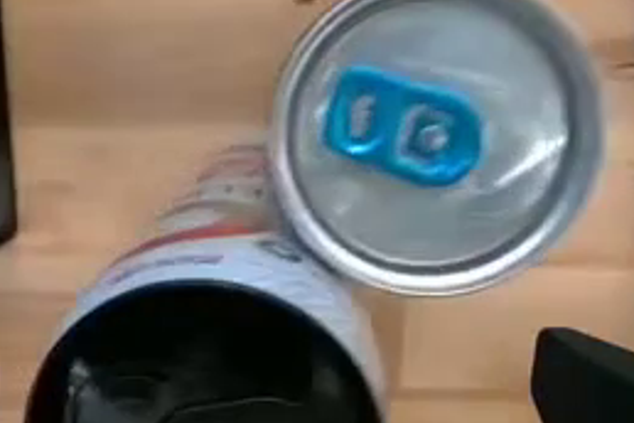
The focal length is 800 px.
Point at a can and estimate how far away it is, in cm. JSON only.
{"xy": [436, 121], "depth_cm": 12.4}
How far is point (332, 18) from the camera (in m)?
0.124
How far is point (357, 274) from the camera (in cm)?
13.1
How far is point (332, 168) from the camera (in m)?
0.129
